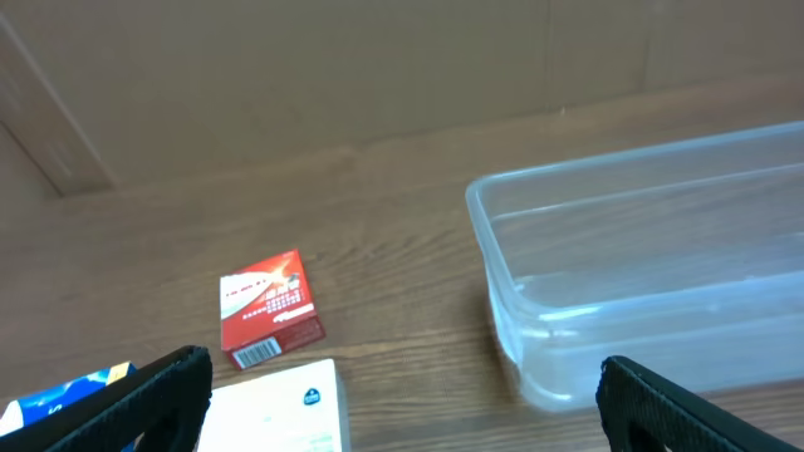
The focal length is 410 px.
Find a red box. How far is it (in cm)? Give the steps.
Position in the image: (269, 315)
Edges: (222, 326), (310, 293)
Size in pixels = √((310 - 222)² + (326 - 293)²) = 94 px
Actual size ≈ 7.0 cm
Depth = focal length × actual size / size in pixels = 410 × 7.0 / 94 = 30.5 cm
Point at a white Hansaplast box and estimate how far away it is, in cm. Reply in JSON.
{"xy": [280, 412], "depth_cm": 23.6}
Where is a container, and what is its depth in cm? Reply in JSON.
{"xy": [641, 240], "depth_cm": 33.2}
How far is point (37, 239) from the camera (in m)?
0.535
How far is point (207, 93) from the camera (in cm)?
55.5
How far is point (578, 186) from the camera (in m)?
0.289
